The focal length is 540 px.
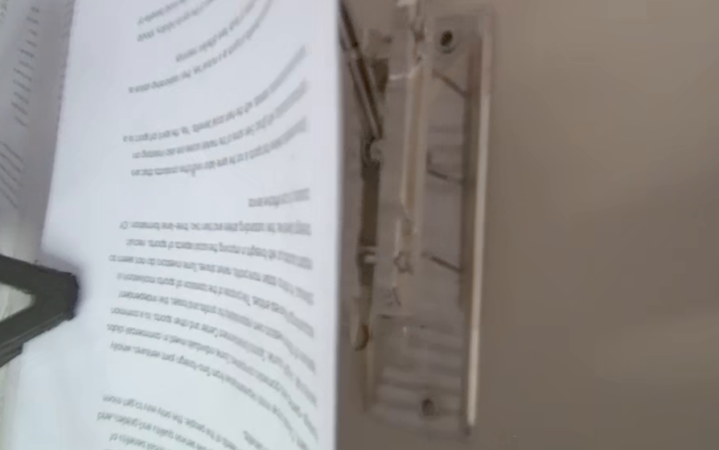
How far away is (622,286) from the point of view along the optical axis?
112 mm

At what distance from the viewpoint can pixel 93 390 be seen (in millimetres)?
204

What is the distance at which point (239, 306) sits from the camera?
16.3 cm

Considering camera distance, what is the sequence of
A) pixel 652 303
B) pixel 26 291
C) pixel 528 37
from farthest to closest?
pixel 26 291
pixel 528 37
pixel 652 303

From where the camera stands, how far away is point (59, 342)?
218 millimetres

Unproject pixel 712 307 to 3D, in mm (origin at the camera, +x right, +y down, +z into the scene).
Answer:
(65, 15, 103)

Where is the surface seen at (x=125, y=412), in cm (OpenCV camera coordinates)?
(-8.7, 6.5, 19.2)

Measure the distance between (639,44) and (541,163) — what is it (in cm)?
2.9

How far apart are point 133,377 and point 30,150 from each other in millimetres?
194

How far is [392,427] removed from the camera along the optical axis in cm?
13.9

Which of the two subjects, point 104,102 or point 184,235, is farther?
point 104,102

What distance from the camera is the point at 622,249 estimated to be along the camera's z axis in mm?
113

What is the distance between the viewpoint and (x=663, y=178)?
111 mm

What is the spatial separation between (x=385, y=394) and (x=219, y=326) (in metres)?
0.06

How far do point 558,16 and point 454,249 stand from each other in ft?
0.18

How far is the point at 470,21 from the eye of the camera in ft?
0.46

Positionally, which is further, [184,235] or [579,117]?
[184,235]

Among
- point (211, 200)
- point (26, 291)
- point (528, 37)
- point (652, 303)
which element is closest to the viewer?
point (652, 303)

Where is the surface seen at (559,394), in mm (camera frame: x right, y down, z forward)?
(42, 34, 116)

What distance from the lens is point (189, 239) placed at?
182mm

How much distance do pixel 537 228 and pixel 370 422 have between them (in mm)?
64

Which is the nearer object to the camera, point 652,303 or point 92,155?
point 652,303
